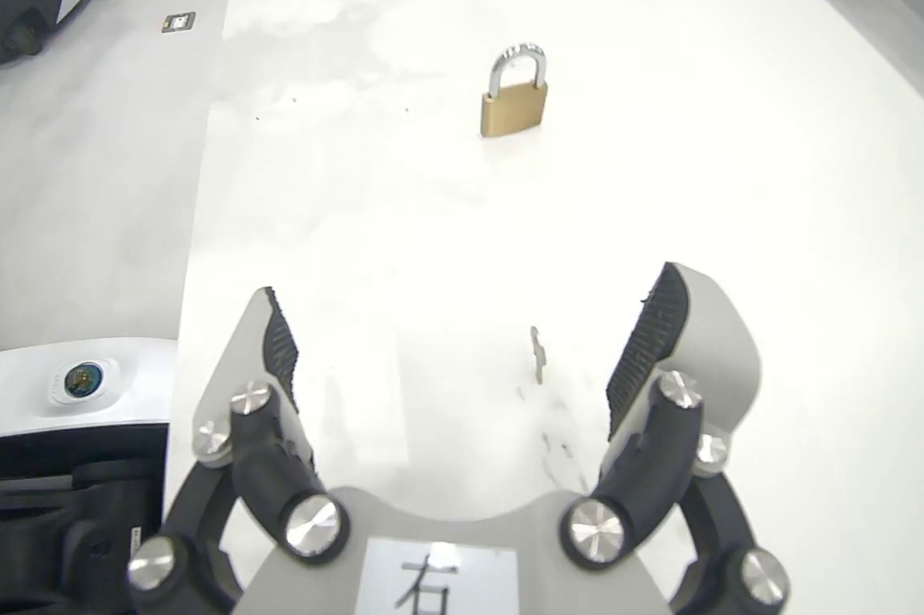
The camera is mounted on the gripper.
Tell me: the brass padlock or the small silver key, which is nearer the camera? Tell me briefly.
The nearer one is the small silver key.
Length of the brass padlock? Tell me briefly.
About 5.9 cm, I think.
